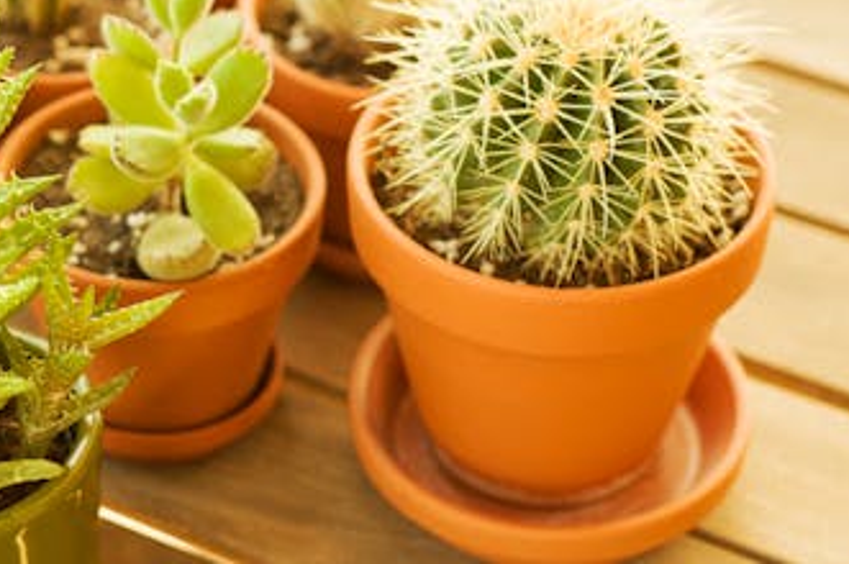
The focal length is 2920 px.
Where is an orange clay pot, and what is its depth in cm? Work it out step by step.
Position in the image: (547, 349)
Endpoints: (398, 334), (696, 365)
Size in pixels = √((696 − 398)² + (365 − 334)²) = 300 px
True size ≈ 7.9 cm
Depth = focal length × true size ÷ size in pixels = 2920 × 7.9 ÷ 300 = 76.9 cm
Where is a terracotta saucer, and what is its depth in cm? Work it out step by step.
Position in the image: (203, 434)
Endpoints: (106, 452), (283, 388)
Size in pixels = √((283 − 106)² + (452 − 388)²) = 188 px
True size ≈ 5.2 cm
Depth = focal length × true size ÷ size in pixels = 2920 × 5.2 ÷ 188 = 80.8 cm
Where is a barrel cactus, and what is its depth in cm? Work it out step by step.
Position in the image: (565, 114)
Endpoints: (380, 98), (750, 129)
Size in pixels = √((750 − 380)² + (129 − 98)²) = 371 px
True size ≈ 9.5 cm
Depth = focal length × true size ÷ size in pixels = 2920 × 9.5 ÷ 371 = 74.8 cm
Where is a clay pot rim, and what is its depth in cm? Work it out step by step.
Position in the image: (527, 288)
Endpoints: (357, 206), (742, 247)
Size in pixels = √((742 − 357)² + (247 − 206)²) = 387 px
True size ≈ 10.2 cm
Depth = focal length × true size ÷ size in pixels = 2920 × 10.2 ÷ 387 = 77.0 cm
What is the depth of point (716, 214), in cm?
76.3
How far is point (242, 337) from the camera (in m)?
0.807
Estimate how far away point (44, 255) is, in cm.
71.4
